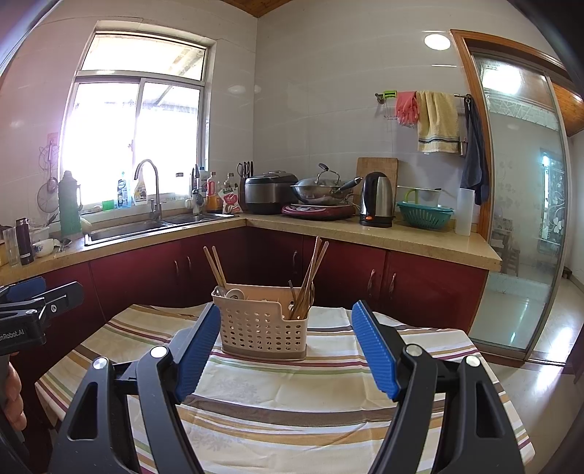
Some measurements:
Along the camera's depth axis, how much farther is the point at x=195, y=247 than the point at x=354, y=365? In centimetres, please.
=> 52.8
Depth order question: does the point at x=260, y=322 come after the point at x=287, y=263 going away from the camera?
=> no
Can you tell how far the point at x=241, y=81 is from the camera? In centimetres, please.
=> 150.9
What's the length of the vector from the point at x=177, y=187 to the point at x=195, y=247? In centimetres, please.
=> 76.1
